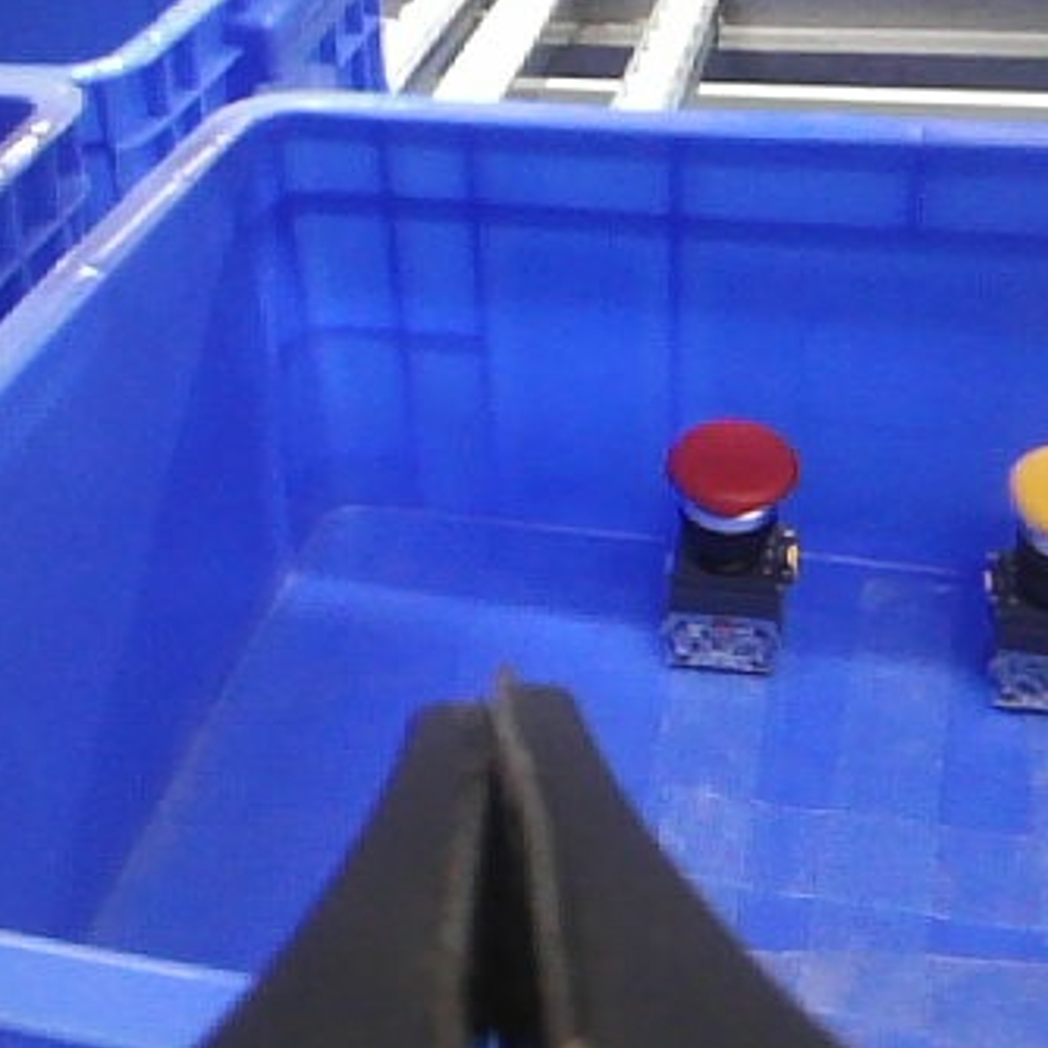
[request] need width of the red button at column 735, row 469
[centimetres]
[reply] ~4 centimetres
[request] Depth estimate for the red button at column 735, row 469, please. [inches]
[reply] ~17 inches
